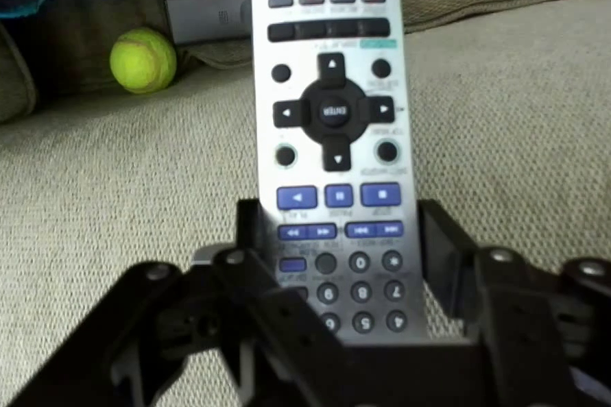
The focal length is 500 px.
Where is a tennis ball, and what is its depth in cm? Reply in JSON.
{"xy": [142, 51], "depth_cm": 47.0}
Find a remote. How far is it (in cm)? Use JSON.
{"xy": [334, 147], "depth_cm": 16.7}
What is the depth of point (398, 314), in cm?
16.0
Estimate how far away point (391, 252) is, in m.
0.16
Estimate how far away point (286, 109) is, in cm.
16.9
